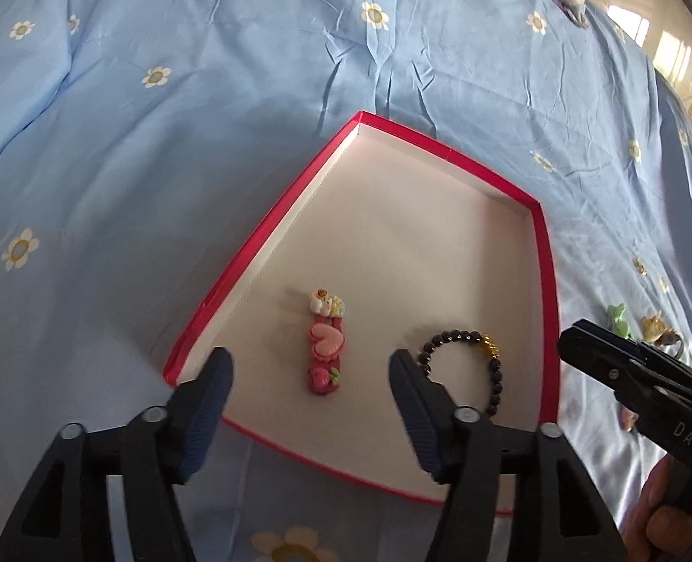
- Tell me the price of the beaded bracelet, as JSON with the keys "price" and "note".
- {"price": null, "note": "The price can't be told from the photo."}
- Please tell me the depth of the red tray at <445, 153> as seen from the camera.
- 277 millimetres.
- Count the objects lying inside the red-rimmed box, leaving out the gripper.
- Two objects
- Between the surface at <201, 21> and the surface at <356, 78>, what's the distance?
- 254 millimetres.
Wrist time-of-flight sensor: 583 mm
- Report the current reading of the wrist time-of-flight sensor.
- The wrist time-of-flight sensor reads 583 mm.
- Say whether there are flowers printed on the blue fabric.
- Yes, the blue fabric has flowers printed on it.
- What depth does the camera see the spot at <325, 344> at?
- 153 millimetres.
- For this image, determine the depth of the light blue bedsheet at <174, 157>.
- 239 millimetres.
